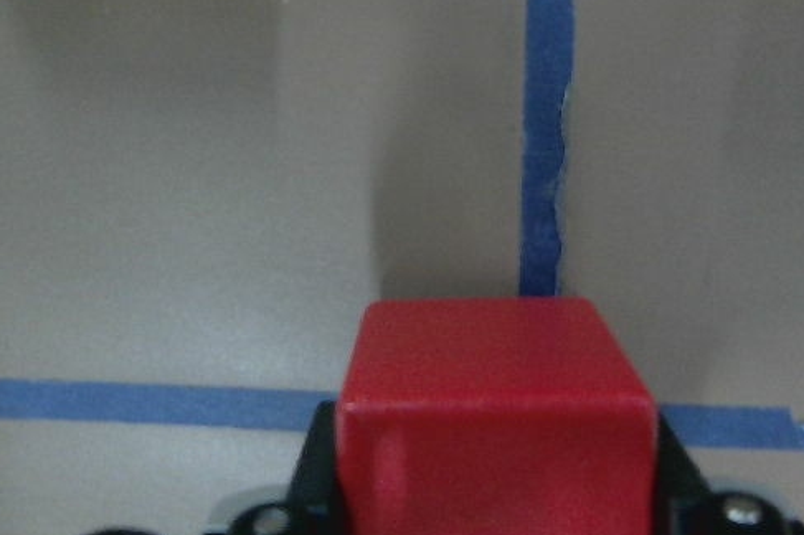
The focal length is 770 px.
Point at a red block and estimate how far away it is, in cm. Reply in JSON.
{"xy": [497, 423], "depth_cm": 12.1}
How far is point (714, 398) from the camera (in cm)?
16.6
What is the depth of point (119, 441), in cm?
18.1
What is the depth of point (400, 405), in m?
0.12
